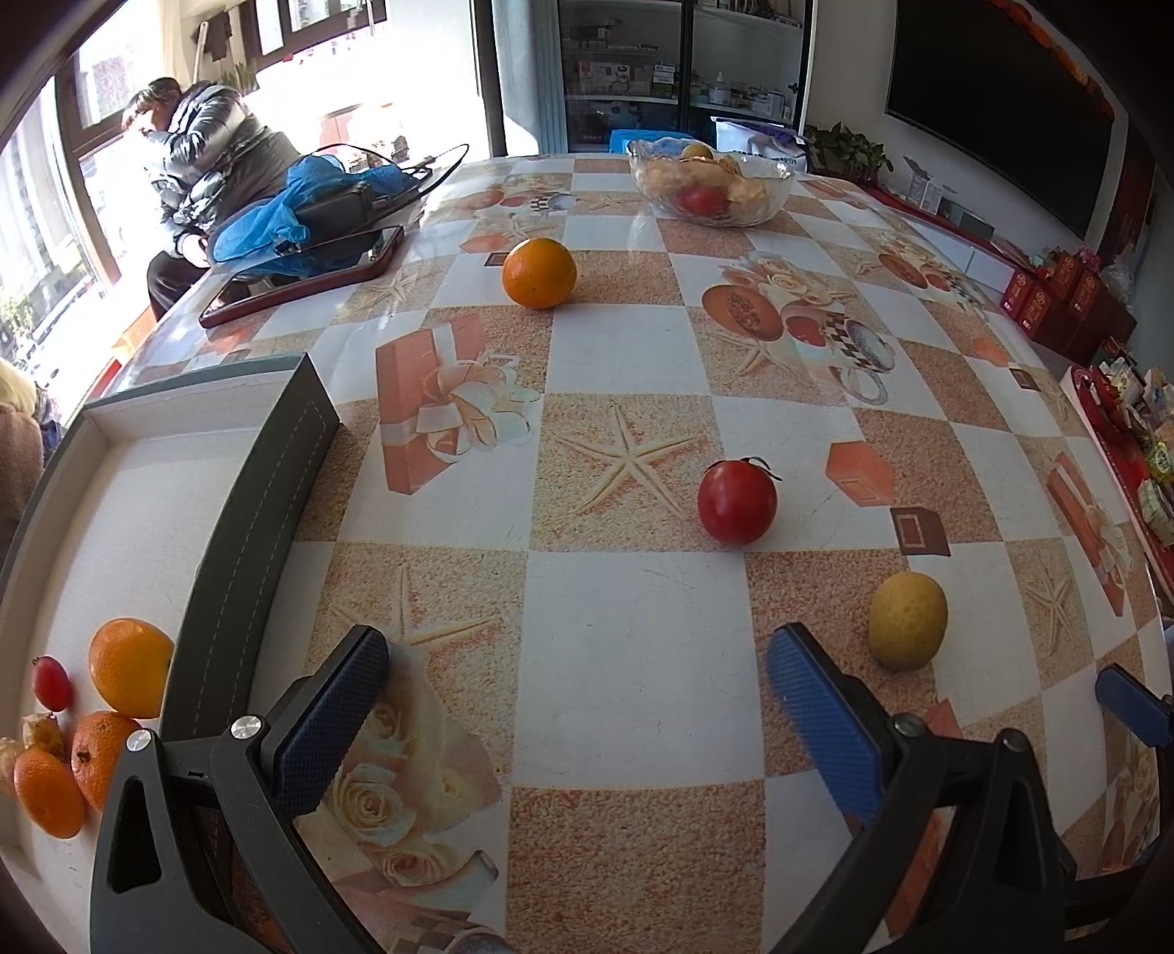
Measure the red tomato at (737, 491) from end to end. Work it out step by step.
Real size ≈ 2.3 cm
Opposite edges: (737, 460), (737, 544)
Apparent size = 544 - 460 = 84 px
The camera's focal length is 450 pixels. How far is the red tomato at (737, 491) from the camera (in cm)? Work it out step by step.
Distance from the camera = focal length × real size / apparent size = 450 × 2.3 / 84 = 12.3 cm
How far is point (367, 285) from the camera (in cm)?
22.8
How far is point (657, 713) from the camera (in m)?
0.102
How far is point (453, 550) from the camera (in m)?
0.128
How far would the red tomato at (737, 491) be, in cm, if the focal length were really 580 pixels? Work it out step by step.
Distance from the camera = focal length × real size / apparent size = 580 × 2.3 / 84 = 15.9 cm
